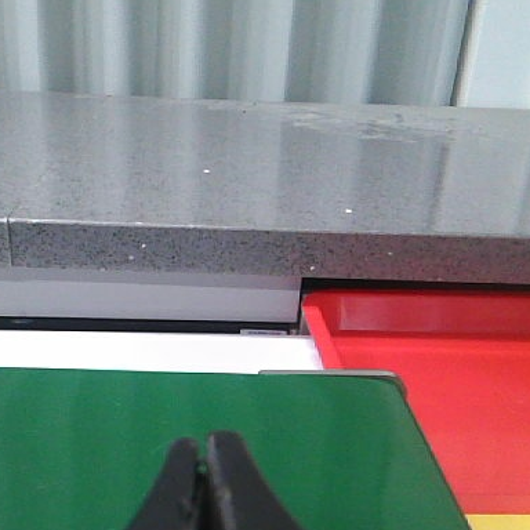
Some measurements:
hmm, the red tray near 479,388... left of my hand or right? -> Right.
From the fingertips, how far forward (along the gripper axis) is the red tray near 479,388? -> 33.1 centimetres.
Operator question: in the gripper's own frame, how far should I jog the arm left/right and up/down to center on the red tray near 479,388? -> Right by 19.1 centimetres; down by 15.4 centimetres.
